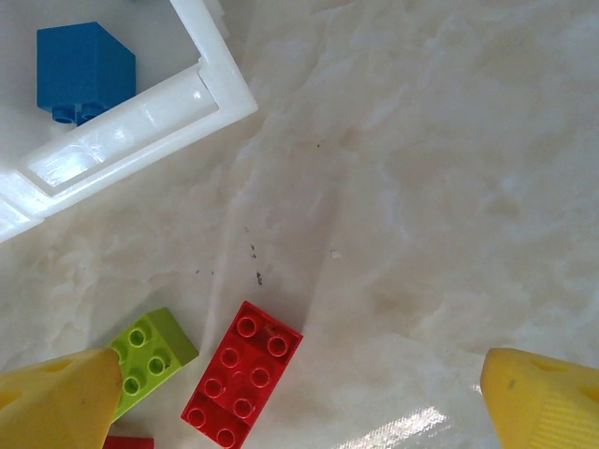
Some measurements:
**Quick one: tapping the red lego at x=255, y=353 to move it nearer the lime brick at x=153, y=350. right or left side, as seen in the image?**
Right

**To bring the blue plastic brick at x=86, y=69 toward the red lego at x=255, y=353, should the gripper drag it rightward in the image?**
Yes

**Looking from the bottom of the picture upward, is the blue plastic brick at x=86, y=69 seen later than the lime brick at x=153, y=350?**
Yes

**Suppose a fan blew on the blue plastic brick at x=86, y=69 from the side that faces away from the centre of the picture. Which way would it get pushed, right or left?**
Right

